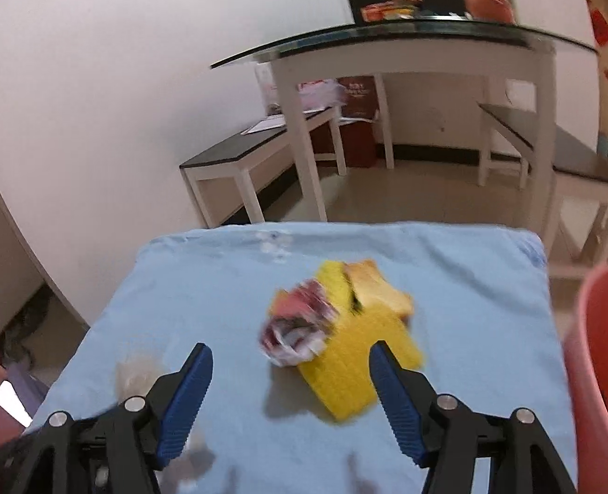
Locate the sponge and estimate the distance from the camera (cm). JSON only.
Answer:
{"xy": [356, 368], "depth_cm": 17.3}

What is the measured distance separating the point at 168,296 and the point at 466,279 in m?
0.324

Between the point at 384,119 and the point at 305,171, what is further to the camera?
the point at 384,119

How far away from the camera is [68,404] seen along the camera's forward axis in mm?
197

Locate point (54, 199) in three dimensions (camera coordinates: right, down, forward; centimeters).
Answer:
(-74.0, -16.5, 61.1)

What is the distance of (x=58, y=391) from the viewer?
0.209 meters

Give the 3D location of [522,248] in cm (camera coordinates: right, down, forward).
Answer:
(22.6, -0.4, 23.4)

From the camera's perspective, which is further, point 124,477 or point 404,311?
point 404,311

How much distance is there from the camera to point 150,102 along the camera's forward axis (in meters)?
0.857

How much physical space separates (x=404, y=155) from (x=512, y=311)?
1716 millimetres

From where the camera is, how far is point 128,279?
0.355 m

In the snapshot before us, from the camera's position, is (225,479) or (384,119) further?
(384,119)

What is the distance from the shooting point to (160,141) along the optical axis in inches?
36.76

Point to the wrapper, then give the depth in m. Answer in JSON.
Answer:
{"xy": [295, 335], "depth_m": 0.175}

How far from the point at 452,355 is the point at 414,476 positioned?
0.313 feet

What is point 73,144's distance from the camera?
25.00 inches

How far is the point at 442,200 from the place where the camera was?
4.209 ft

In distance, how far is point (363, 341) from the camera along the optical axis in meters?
0.182

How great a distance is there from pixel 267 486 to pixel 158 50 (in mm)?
1272
